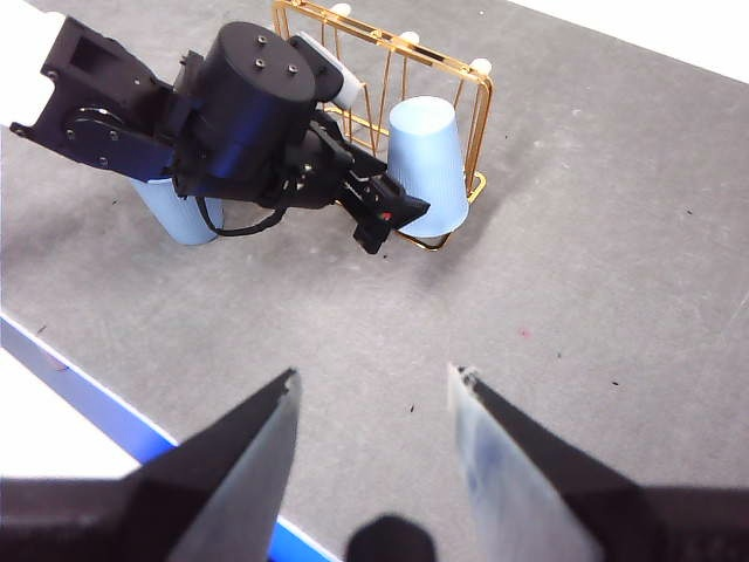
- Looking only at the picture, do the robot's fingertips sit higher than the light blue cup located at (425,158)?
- no
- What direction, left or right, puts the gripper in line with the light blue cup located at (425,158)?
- right
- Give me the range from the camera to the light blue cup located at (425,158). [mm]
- ~443 millimeters
